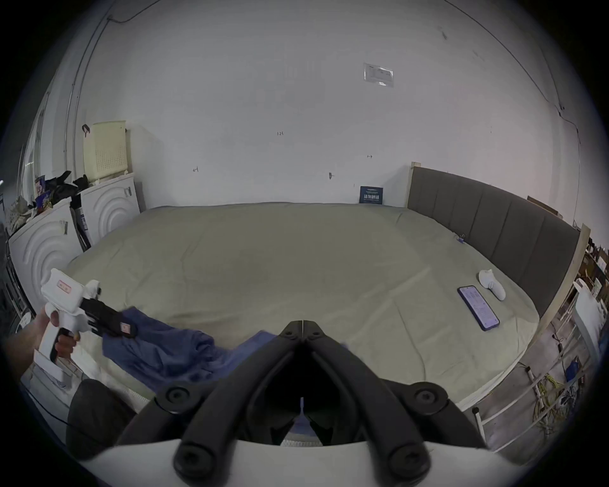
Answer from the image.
Between the spot at x=376, y=295 and the spot at x=320, y=305, what's the distance in cm? Format: JSON

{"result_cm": 13.8}

i need the depth for the spot at x=322, y=133
In cm, please. Format: JSON

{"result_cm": 101.8}

Find the depth of the spot at x=293, y=316. In cm, please. Format: JSON

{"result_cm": 35.0}

Depth of the spot at x=320, y=305 from the viewer in cm? Format: JSON

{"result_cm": 37.7}

